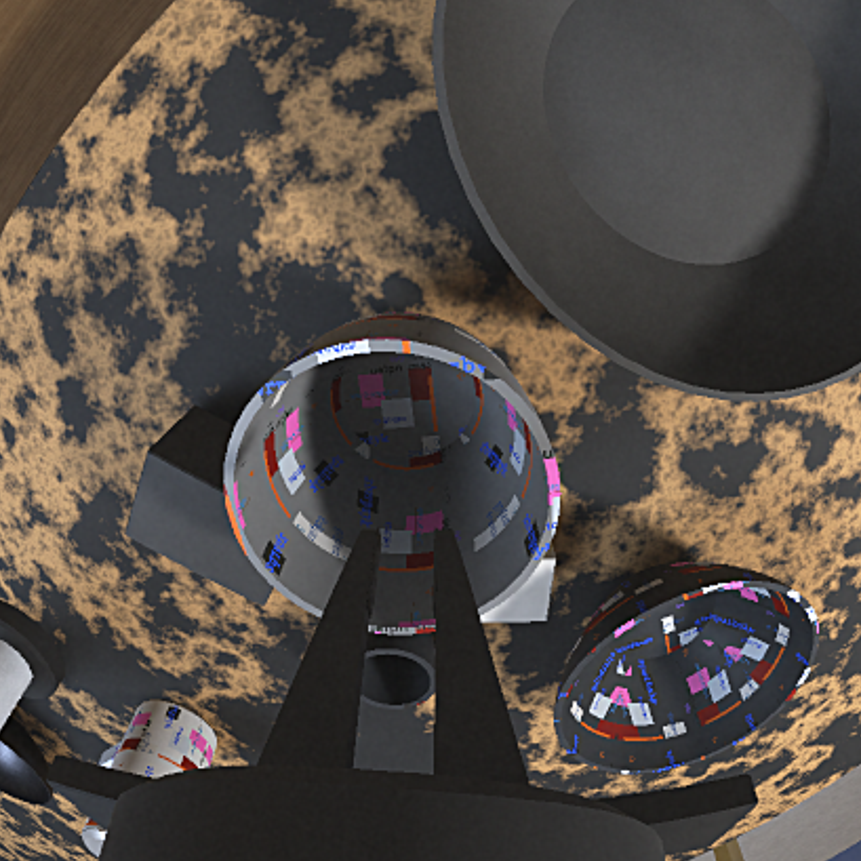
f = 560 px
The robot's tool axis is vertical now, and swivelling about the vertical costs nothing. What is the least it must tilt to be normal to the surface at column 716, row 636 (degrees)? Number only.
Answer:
53
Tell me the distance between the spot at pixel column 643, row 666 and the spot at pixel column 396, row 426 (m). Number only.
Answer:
0.21
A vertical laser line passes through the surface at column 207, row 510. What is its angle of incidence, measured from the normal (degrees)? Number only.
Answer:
0
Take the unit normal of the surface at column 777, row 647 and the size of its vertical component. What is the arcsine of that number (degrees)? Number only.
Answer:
26
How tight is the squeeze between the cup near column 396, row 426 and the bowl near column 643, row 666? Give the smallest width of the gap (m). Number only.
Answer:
0.07
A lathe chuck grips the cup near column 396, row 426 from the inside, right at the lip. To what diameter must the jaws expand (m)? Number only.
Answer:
0.09
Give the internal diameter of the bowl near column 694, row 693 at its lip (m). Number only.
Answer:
0.14
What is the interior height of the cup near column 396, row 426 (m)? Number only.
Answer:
0.10
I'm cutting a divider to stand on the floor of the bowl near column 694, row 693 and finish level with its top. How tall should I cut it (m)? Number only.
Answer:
0.06
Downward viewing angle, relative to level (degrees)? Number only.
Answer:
67
